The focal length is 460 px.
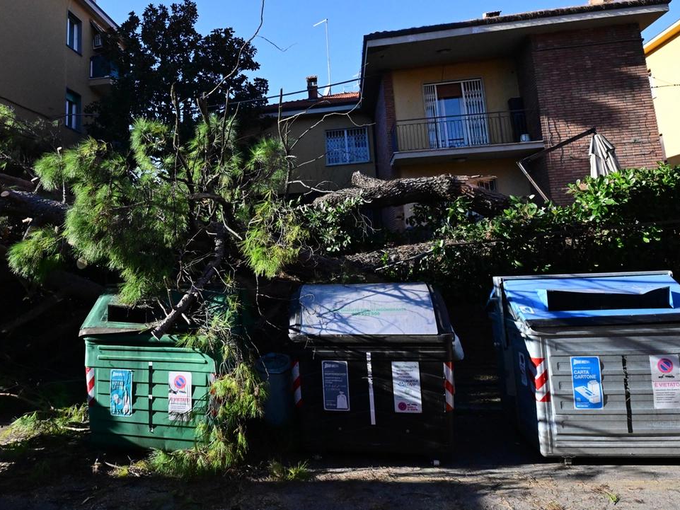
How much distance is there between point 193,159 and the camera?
205 inches

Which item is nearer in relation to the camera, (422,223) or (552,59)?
(422,223)

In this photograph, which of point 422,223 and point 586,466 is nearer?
point 586,466

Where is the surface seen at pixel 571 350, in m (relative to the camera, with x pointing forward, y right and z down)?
(4.24, 2.06, 0.85)

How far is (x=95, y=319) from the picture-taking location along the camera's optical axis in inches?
173

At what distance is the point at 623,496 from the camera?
365 centimetres

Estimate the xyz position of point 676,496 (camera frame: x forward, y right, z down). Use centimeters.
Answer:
(364, 254, 183)

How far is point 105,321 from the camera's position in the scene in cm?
437

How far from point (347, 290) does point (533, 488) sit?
233cm

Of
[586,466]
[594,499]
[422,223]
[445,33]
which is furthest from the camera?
[445,33]

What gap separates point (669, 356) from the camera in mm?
4172

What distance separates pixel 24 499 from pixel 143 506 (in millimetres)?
1045

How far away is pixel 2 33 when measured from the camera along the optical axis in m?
11.4

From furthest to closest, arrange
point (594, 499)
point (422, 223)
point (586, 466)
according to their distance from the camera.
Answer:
point (422, 223) > point (586, 466) > point (594, 499)

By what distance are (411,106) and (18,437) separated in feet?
41.7

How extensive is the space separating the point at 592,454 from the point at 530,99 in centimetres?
1142

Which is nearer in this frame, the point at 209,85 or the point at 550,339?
the point at 550,339

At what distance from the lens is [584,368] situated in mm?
4214

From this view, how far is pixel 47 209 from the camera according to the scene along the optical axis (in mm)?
5271

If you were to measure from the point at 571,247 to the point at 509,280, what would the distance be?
232cm

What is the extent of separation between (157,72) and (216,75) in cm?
176

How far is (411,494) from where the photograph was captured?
12.0 feet

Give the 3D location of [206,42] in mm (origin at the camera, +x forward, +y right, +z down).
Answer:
(14387, -4281, -6827)
